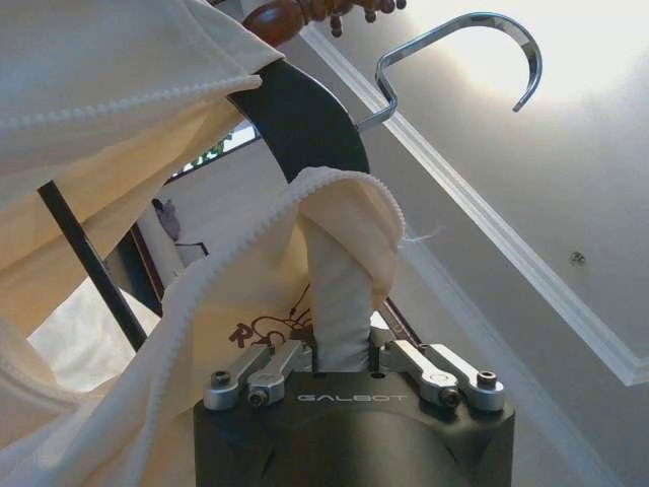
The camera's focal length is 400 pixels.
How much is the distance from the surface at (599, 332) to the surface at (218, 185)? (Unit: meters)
3.72 m

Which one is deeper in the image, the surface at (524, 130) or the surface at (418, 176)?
the surface at (418, 176)

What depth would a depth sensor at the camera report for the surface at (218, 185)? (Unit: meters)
4.46 m

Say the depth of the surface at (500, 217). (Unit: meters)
2.83 m

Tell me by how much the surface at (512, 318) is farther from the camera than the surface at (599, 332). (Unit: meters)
0.66 m

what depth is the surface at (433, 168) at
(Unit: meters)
3.12 m

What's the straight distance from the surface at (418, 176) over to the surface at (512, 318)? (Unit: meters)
1.37 m

